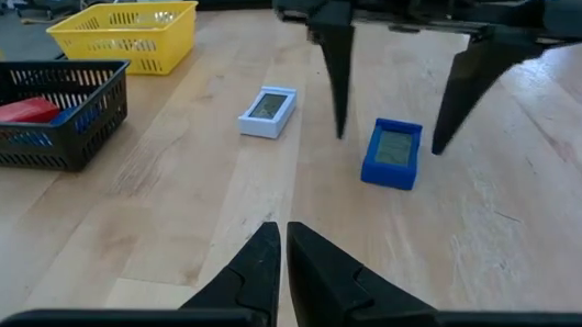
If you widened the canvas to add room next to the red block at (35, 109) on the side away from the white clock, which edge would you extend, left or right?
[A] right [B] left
B
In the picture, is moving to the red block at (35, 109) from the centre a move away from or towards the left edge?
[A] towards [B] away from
A
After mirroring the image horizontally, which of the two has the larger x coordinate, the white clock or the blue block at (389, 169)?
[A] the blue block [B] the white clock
B
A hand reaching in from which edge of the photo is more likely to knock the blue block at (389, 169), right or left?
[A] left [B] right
B
